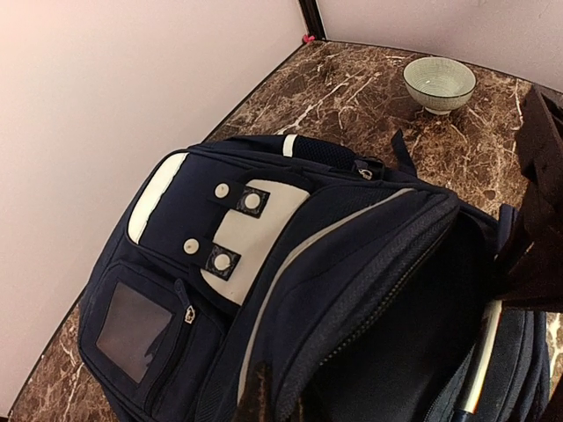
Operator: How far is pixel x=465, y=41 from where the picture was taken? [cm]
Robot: It's roughly 46.0 centimeters from the lens.
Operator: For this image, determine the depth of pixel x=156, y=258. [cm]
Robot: Approximately 27.3 centimeters.
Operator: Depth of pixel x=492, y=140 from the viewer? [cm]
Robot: 34.3 centimeters or so.
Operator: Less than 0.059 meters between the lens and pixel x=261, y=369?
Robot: No
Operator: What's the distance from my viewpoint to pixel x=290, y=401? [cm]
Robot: Somewhere near 7.2 centimeters.
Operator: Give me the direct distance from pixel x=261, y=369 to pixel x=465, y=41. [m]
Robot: Estimated: 0.673 meters.
